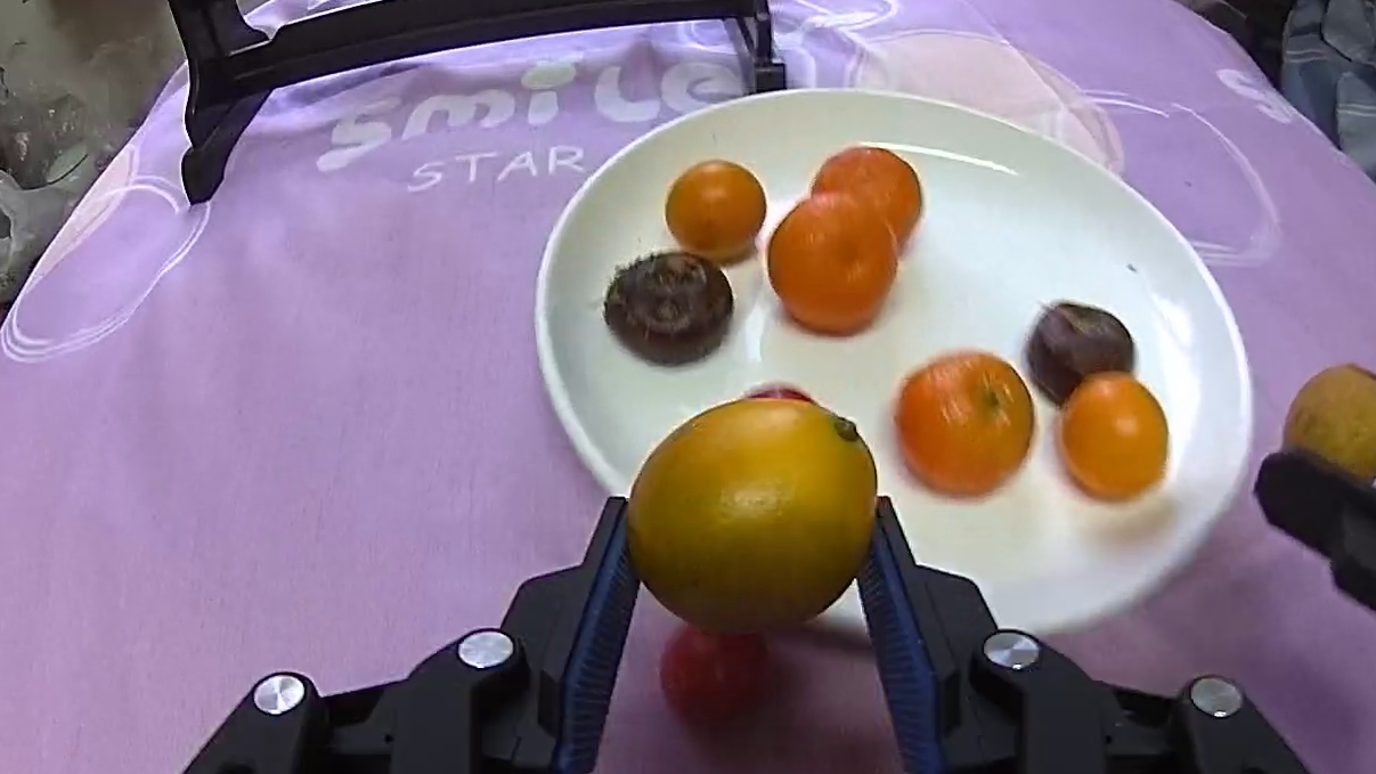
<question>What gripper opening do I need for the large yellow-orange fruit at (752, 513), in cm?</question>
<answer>3.7 cm.</answer>
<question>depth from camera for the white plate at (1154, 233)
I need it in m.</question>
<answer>0.263 m.</answer>
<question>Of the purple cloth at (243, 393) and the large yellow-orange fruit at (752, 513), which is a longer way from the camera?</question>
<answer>The purple cloth.</answer>
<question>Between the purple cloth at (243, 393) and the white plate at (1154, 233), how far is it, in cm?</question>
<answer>37.8 cm.</answer>
